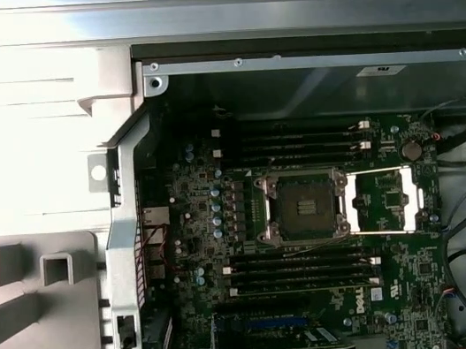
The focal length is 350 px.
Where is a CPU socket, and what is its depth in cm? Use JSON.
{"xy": [304, 200], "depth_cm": 35.7}
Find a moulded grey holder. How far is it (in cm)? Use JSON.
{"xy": [72, 266], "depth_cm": 32.9}
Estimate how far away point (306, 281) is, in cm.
35.6
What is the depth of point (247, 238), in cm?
35.7
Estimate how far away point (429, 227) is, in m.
0.363
